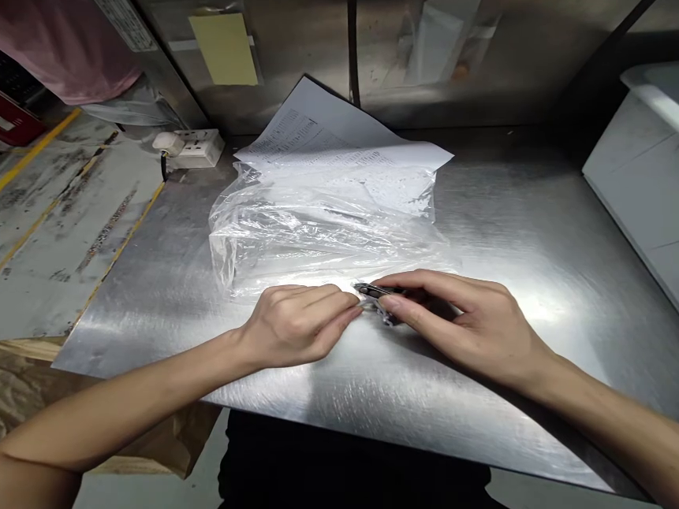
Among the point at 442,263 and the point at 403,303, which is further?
the point at 442,263

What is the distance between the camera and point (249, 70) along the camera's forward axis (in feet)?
0.972

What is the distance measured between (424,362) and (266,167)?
0.412 metres

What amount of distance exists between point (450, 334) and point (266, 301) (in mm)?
154

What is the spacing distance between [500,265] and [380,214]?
158mm

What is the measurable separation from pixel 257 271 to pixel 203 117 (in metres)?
0.373

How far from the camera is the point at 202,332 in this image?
286 mm

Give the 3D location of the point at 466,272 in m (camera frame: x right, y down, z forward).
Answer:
(0.142, 0.027, 0.314)

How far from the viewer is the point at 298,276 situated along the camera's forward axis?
0.308 metres

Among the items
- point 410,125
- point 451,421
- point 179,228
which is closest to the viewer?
point 451,421

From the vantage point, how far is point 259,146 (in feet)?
1.376

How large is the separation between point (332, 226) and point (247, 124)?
330 millimetres

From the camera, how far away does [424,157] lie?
39.0cm

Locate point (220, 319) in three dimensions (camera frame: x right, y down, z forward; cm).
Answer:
(-15.0, 10.7, 29.3)

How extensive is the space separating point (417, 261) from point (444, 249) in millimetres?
36

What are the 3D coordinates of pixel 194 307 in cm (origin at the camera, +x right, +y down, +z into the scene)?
(-18.8, 9.1, 29.7)

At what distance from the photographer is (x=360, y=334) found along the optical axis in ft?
0.951

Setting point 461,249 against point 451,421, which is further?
point 461,249

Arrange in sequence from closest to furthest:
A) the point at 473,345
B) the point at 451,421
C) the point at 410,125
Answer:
the point at 473,345
the point at 451,421
the point at 410,125

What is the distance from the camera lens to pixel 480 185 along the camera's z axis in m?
0.370

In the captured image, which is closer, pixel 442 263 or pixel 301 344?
pixel 301 344

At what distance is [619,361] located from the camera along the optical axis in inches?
11.04

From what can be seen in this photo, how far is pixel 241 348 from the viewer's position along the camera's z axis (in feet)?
0.748
